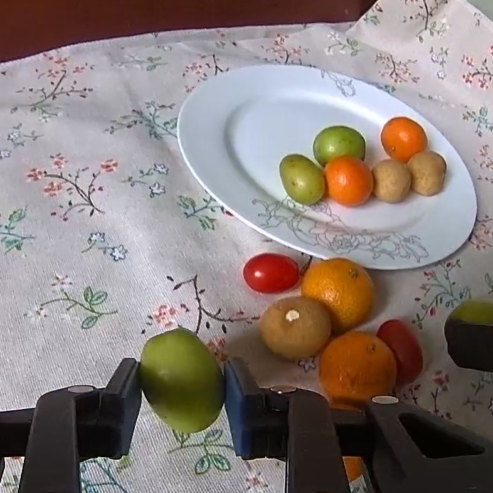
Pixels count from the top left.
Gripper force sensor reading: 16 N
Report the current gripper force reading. The gripper force reading is 16 N.
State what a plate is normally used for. Serving or holding food
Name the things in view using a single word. Fruit
Which has the larger depth value, the brown fruit seen at column 295, row 327 or the white plate seen at column 229, row 136? the white plate
How wide does the brown fruit seen at column 295, row 327 measure? Answer in mm. approx. 30 mm
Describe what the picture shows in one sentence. A gripper holds a green fruit above a floral cloth, near more colourful fruit and a white oval plate with some fruit on it.
